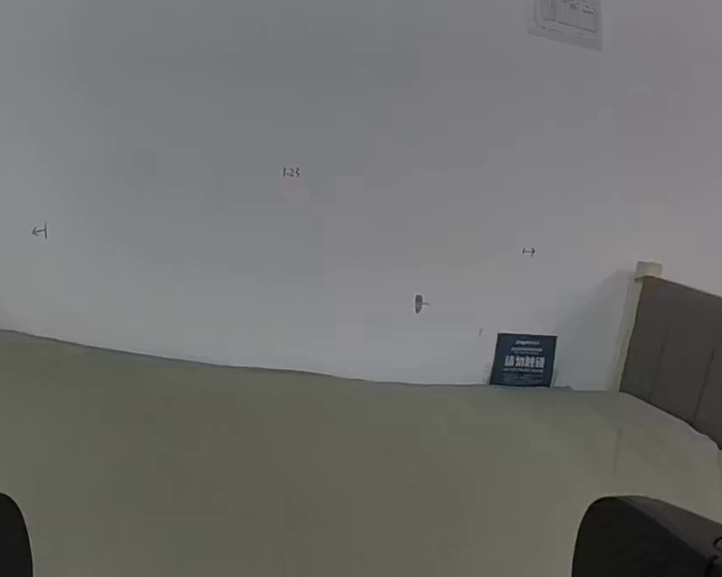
Prompt: Work out how far the point at (x=548, y=256) is from the camera's viewpoint.
Response: Approximately 4.0 ft.

Prompt: Need the farther of the point at (x=467, y=9) and the point at (x=627, y=269) from the camera.
Response: The point at (x=627, y=269).

Prompt: So how far is the point at (x=3, y=456) from the point at (x=583, y=307)?
Response: Approximately 4.3 ft.

Prompt: Distance from camera to the point at (x=255, y=88) minus distance to the point at (x=3, y=456): what is it?
Response: Approximately 1.6 ft.

Prompt: Tell me the distance from the viewpoint to the point at (x=583, y=307).
Response: Approximately 4.1 ft.

Prompt: Depth of the point at (x=498, y=350) from the viewer?
Response: Approximately 4.0 ft.

Prompt: Estimate, in the real 3D scene, the distance from the point at (x=467, y=9) to the point at (x=255, y=88).
Response: Approximately 1.8 ft.

